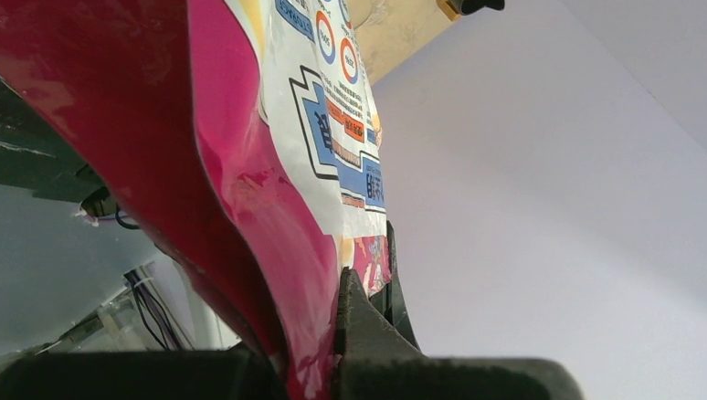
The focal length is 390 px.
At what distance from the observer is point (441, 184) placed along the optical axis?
78.0cm

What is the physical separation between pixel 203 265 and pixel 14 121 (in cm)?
38.9

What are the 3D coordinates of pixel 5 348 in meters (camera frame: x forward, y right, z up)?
(0.722, -0.643, -0.275)

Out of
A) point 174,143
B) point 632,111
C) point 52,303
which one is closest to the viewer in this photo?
point 174,143

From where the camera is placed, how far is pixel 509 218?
2.491 feet

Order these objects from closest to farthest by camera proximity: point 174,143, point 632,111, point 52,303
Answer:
point 174,143 → point 52,303 → point 632,111

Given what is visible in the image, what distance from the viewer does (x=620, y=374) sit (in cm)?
70.6

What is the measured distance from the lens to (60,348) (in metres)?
0.867

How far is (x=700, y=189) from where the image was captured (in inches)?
28.82

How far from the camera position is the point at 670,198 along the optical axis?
28.94 inches

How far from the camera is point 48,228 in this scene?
49.8 cm

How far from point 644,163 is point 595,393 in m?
0.445

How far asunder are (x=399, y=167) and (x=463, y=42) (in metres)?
0.294

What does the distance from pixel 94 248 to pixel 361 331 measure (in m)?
0.677

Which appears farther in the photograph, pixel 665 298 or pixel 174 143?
pixel 665 298

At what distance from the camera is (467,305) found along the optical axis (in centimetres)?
74.7

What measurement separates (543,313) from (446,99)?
460 mm

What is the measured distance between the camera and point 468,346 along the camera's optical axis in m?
0.738

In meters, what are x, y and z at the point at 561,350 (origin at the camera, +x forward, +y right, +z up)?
(0.721, 0.390, -0.282)

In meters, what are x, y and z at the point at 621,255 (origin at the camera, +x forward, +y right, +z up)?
(0.731, 0.510, -0.105)

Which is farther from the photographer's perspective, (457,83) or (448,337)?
(457,83)

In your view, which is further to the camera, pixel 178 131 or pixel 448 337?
pixel 448 337

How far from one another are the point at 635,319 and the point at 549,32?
58.5cm
